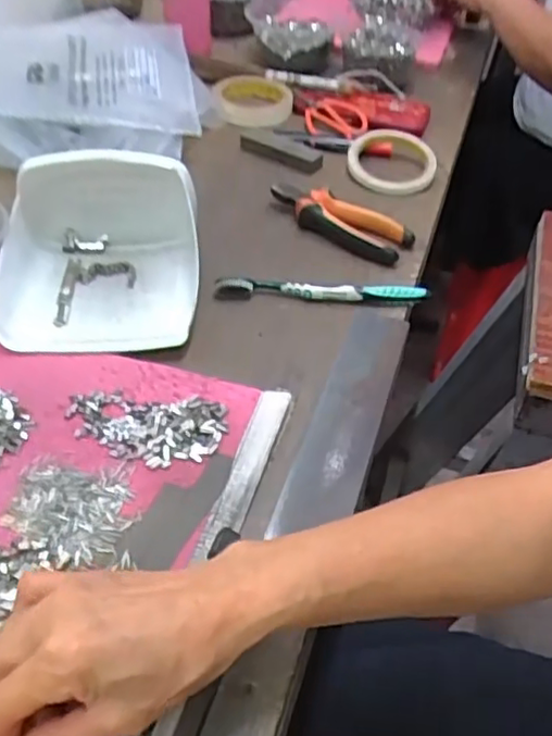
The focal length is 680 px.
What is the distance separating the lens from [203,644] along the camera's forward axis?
306mm

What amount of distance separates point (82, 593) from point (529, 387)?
43.3cm

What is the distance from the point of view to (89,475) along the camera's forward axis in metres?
0.443

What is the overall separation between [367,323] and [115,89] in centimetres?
46.5

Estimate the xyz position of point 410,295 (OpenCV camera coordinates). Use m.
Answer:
(0.118, -0.064, 0.592)

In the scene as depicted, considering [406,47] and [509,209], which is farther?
[509,209]

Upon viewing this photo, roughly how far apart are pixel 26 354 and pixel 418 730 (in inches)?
15.21

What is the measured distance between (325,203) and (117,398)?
306 mm

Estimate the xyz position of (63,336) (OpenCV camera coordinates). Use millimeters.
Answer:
(-164, -24, 537)

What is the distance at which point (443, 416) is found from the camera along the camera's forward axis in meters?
1.062

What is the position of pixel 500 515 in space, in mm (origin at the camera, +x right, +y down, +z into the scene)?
(118, 78, 350)

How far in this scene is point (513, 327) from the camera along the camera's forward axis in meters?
0.890

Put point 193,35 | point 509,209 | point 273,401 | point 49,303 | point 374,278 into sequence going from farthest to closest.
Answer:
point 509,209 → point 193,35 → point 374,278 → point 49,303 → point 273,401

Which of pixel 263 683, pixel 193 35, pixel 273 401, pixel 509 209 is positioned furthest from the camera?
pixel 509 209

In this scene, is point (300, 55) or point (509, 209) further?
point (509, 209)

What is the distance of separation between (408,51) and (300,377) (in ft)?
2.021

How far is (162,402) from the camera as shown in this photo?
1.598 ft

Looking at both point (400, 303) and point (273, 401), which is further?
point (400, 303)

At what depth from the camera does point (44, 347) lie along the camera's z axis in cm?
52.7

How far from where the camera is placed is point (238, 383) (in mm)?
510

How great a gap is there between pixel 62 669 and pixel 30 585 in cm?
6.6

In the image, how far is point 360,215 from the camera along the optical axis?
0.672 metres

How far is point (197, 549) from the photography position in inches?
16.27
